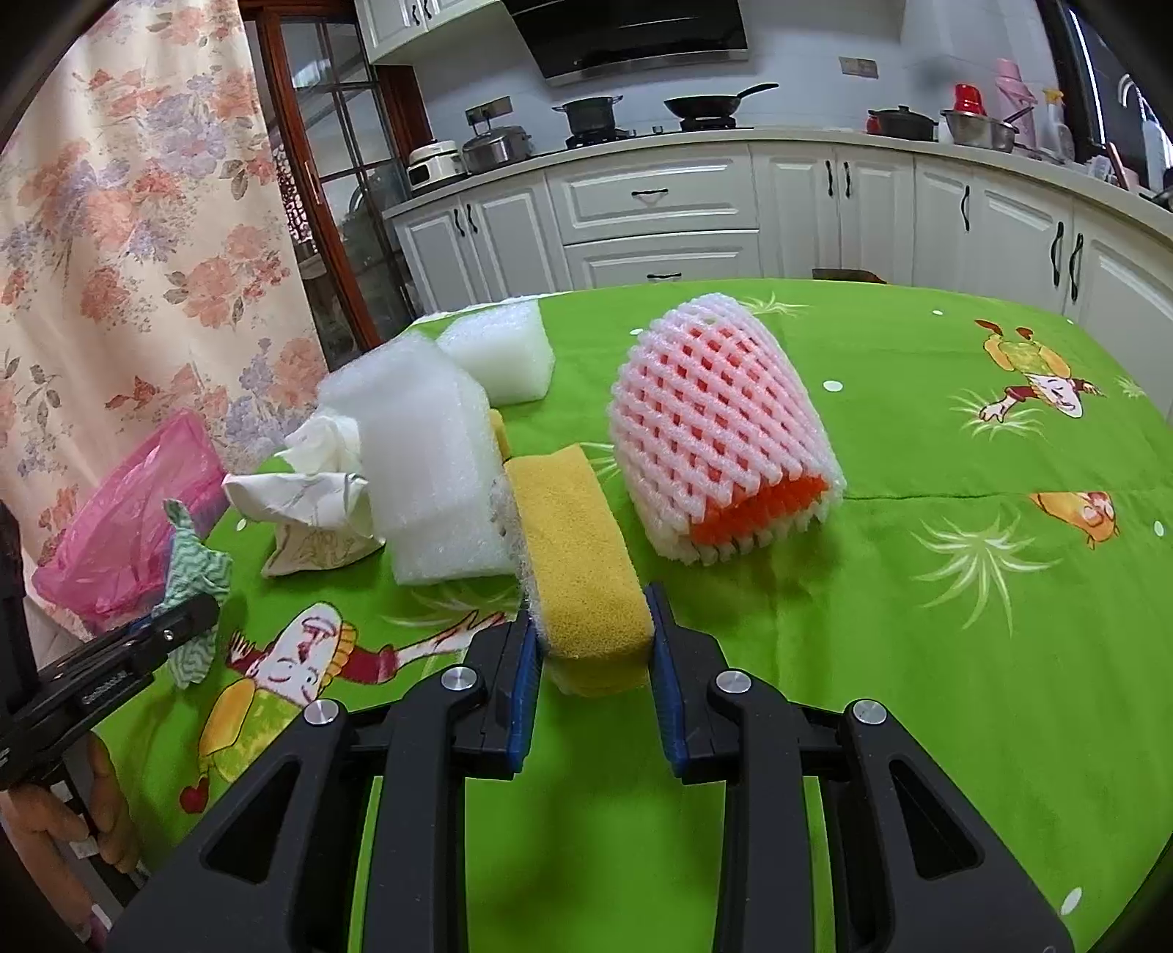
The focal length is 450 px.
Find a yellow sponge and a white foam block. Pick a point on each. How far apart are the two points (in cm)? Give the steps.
Yellow sponge: at (572, 558), depth: about 10.4 cm
White foam block: at (433, 470), depth: about 16.1 cm
Gap in the image plane: about 5.8 cm
Depth gap = 16.1 - 10.4 = 5.7 cm
Total distance = sqrt(gap in the image plane^2 + depth gap^2) = sqrt(5.8^2 + 5.7^2) = 8.1 cm
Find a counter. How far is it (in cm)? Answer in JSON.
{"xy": [806, 137], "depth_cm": 100.3}
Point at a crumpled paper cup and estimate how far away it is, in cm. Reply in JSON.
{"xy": [309, 521], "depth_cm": 18.6}
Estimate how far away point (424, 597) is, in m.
0.185
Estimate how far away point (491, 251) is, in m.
1.640
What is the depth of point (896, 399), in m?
0.212
